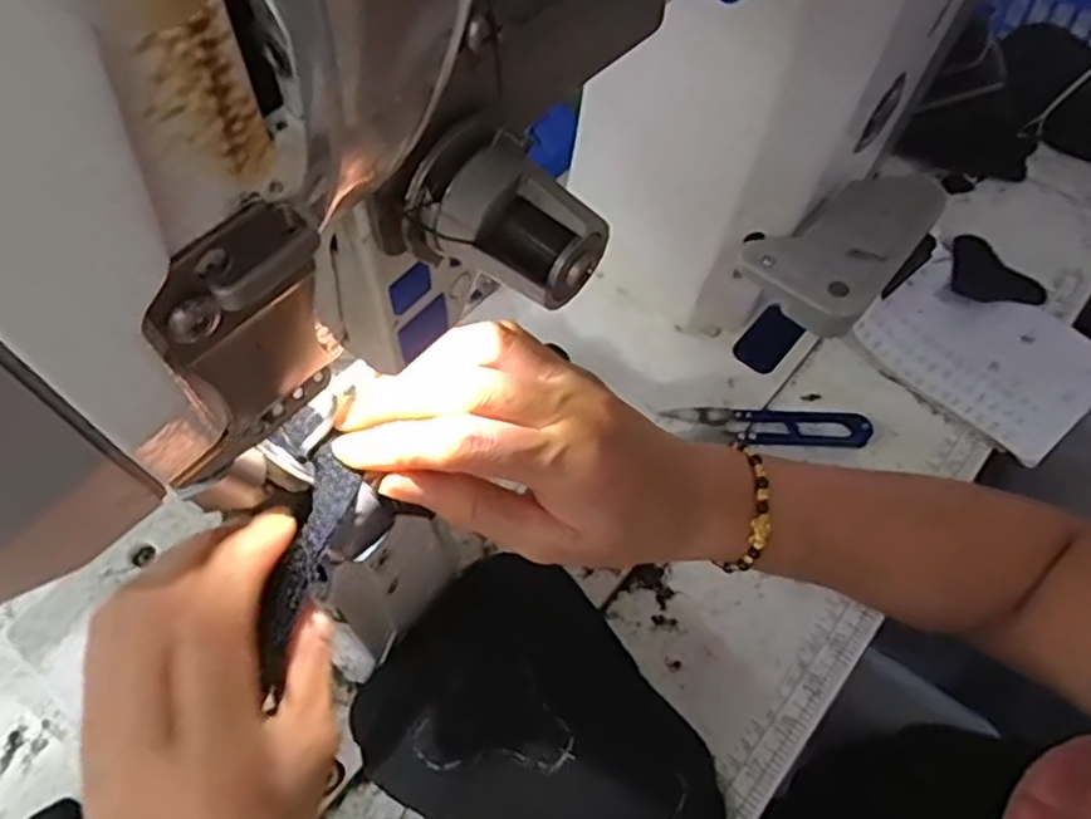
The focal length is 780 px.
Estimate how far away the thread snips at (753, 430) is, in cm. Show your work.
Edges: (661, 417), (872, 423)
Real span ≈ 12.5 cm
Span in the image = √((872 - 661)² + (423 - 417)²) = 211 px
Distance = focal length · real span / span in the image = 780 · 12.5 / 211 = 46.2 cm
